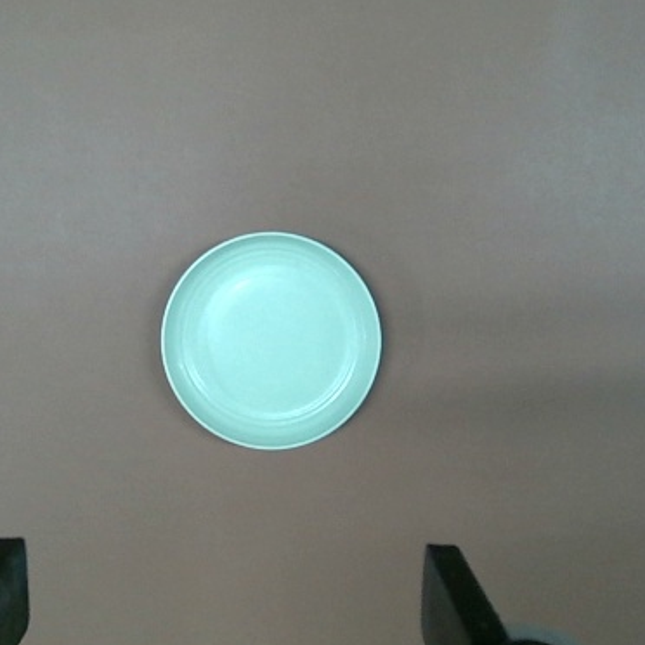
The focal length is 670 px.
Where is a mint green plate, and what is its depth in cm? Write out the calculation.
Location: (273, 338)
Edges: (162, 340), (380, 340)
Size in the image = 380 - 162 = 218 px
Real size ≈ 19.9 cm
Distance from the camera = focal length · real size / size in the image = 670 · 19.9 / 218 = 61.2 cm
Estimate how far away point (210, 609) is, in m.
0.670
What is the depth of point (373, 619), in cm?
66.8
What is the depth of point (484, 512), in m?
0.652
